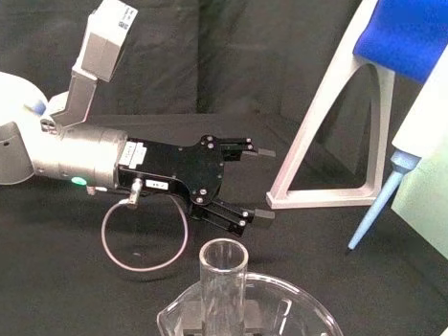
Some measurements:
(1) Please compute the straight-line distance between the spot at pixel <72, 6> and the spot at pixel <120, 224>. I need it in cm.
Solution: Around 42.7 centimetres.
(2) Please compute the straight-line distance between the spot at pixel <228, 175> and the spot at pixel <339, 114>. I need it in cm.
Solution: Around 39.6 centimetres.
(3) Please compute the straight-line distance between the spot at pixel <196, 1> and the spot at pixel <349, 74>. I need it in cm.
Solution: Around 37.0 centimetres.
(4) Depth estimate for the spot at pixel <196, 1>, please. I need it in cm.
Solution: 69.4 centimetres or so.
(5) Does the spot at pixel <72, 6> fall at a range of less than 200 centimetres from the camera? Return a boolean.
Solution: true
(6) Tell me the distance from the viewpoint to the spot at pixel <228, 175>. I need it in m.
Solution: Depth: 0.582 metres.
